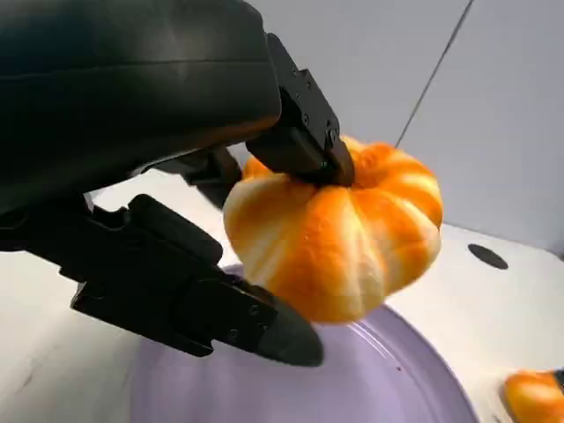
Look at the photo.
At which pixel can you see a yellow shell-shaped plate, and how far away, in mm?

No yellow shell-shaped plate in view, so I can't say.

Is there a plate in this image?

yes

